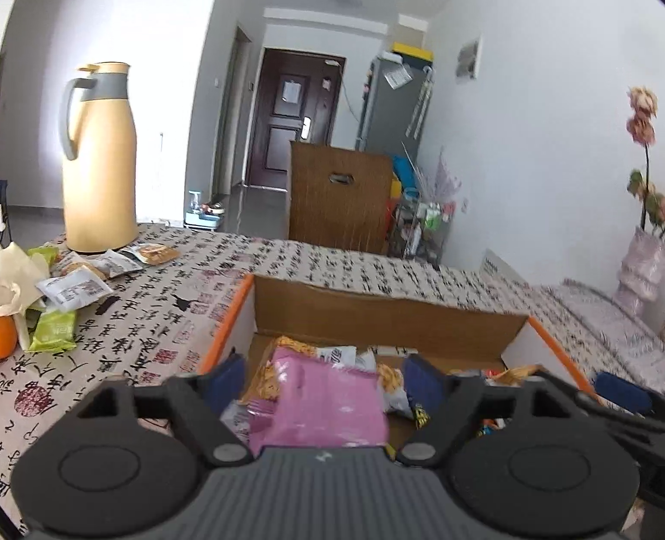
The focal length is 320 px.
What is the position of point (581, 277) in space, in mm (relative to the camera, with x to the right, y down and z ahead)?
(867, 17, 876)

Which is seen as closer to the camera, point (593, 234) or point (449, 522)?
point (449, 522)

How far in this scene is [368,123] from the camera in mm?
2767

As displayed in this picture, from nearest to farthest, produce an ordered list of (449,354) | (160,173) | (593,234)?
1. (449,354)
2. (593,234)
3. (160,173)

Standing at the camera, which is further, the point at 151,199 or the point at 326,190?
the point at 151,199

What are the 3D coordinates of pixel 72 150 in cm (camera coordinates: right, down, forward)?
(-38.3, -18.2, 33.7)

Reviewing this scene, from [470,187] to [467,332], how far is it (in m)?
1.705

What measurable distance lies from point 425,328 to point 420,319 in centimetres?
1.3

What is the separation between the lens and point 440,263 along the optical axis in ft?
6.898

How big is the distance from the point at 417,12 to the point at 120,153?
3.682 m

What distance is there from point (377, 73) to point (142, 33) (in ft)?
7.049

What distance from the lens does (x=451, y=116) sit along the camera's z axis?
7.039 ft

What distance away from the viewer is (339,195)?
3.669 ft

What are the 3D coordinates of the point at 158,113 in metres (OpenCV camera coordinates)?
(-1.419, -1.302, 2.154)

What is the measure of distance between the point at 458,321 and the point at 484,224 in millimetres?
1474

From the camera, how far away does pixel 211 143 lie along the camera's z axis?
2.927 m

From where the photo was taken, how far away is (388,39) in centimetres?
331.3

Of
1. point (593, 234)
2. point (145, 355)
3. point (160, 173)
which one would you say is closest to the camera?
point (145, 355)

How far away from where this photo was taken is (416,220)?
2.036m

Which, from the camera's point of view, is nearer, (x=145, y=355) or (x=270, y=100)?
(x=145, y=355)

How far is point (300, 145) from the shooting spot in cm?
103.4

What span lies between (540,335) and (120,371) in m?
0.439

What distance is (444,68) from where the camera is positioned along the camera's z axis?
226.1cm
